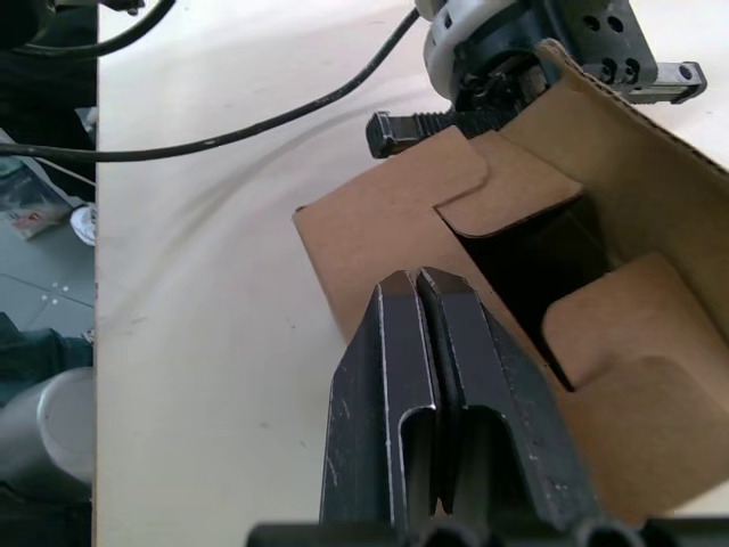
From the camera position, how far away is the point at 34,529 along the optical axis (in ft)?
0.908

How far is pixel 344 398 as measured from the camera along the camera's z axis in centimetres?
6.5

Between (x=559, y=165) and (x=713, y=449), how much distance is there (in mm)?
70

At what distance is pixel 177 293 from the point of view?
0.690 ft

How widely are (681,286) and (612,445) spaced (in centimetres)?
3.8

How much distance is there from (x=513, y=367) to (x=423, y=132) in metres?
0.097

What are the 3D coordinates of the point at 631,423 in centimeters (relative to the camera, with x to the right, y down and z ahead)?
(4.9, 2.7, 7.8)

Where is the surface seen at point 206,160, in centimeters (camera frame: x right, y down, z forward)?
(-8.6, -6.4, 25.3)

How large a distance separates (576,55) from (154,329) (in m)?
0.195

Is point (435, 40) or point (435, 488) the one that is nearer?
point (435, 488)

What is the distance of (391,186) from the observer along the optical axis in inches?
5.02

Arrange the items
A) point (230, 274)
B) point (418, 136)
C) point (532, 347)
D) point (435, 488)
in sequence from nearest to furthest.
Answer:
point (435, 488) → point (532, 347) → point (418, 136) → point (230, 274)

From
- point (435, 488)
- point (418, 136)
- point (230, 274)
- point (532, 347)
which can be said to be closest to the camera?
point (435, 488)

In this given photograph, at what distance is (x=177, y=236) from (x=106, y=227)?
44 millimetres

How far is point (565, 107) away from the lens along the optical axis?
104mm

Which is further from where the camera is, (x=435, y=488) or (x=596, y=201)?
(x=596, y=201)

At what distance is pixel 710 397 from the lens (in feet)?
0.251

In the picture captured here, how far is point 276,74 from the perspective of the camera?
11.09 inches

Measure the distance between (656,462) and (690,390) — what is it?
1.5cm

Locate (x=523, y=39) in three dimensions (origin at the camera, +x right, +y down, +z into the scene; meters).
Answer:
(0.051, -0.072, 0.134)

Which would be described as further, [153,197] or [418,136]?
[153,197]

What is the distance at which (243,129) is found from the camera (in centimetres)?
26.1

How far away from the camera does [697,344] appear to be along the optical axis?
3.28 inches
